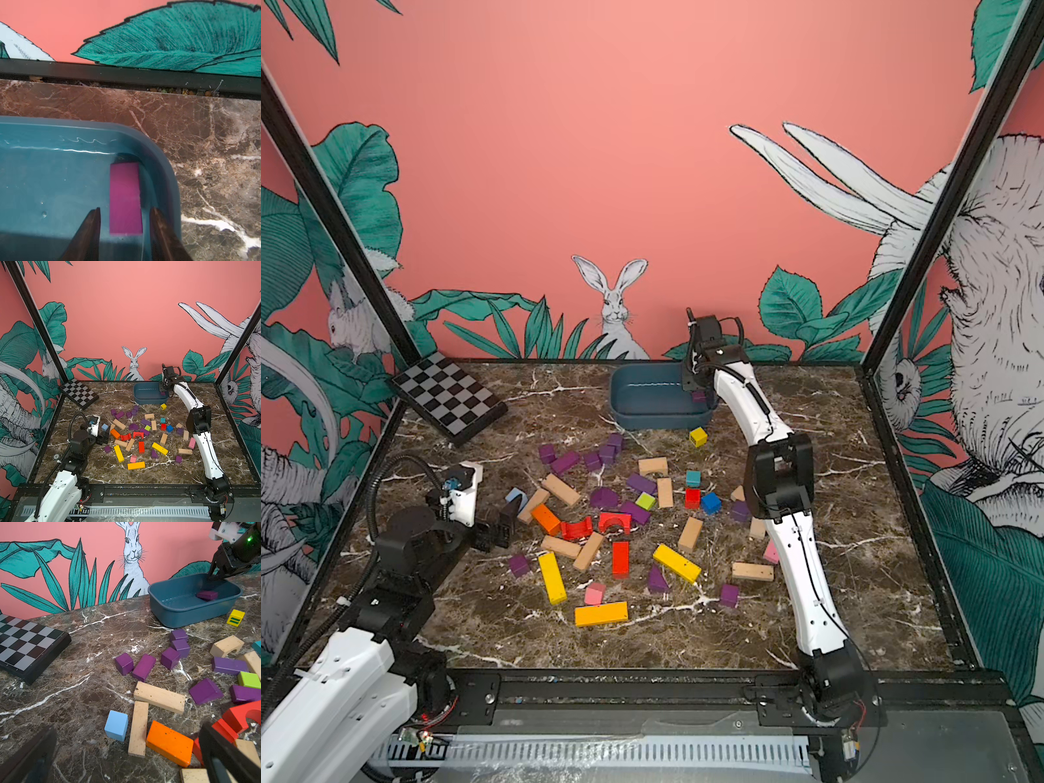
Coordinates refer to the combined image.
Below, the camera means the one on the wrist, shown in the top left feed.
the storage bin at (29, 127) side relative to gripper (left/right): Left
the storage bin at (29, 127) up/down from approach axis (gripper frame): Up by 4 centimetres
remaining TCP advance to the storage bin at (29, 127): 4 centimetres
